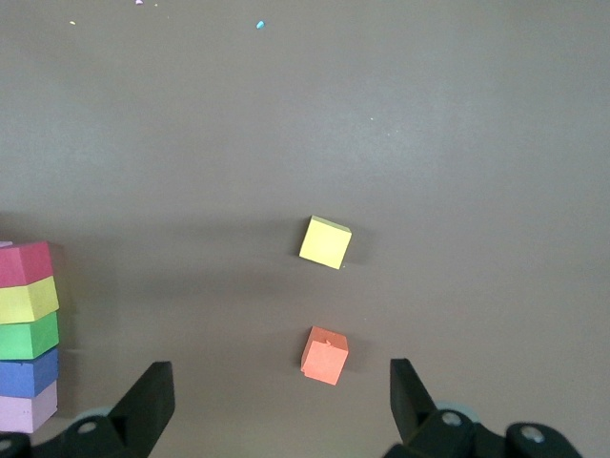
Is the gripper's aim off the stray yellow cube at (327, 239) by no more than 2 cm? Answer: No.
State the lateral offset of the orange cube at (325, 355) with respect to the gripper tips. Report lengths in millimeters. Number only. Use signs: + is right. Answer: 43
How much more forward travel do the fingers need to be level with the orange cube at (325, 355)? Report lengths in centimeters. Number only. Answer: 38.9
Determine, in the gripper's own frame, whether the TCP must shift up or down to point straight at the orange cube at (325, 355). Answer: down
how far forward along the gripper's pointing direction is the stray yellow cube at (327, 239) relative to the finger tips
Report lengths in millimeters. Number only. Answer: 382
